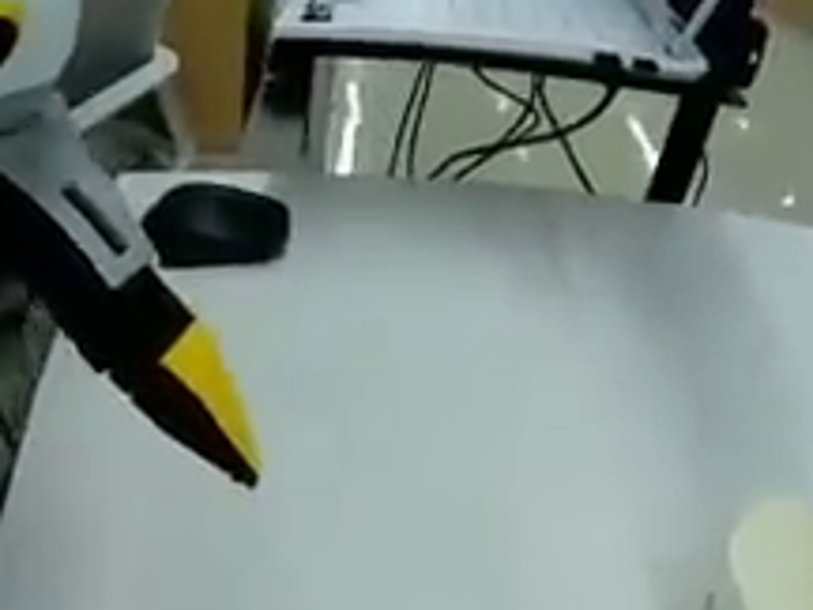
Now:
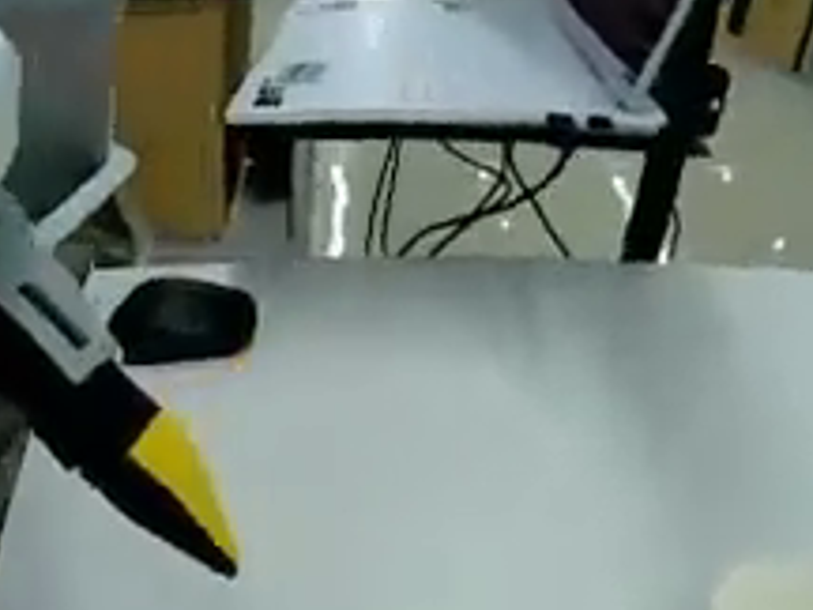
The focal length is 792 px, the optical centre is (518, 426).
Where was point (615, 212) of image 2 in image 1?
[638, 153]
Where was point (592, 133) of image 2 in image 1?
[637, 75]
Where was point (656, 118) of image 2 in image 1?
[699, 66]
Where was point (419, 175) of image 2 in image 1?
[449, 100]
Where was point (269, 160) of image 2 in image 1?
[290, 74]
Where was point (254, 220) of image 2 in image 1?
[270, 132]
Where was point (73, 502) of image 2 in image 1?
[95, 402]
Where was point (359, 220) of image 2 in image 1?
[379, 139]
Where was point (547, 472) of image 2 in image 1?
[568, 401]
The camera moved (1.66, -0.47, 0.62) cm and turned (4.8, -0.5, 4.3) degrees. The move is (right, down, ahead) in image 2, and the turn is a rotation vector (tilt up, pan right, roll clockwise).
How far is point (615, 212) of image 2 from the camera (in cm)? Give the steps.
Same point in image 1: (638, 153)
Lens distortion: too large to triangulate
Depth by eye ~ 235.1 cm
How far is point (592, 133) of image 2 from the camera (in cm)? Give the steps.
Same point in image 1: (637, 75)
Lens distortion: too large to triangulate
Depth by eye ~ 46.1 cm
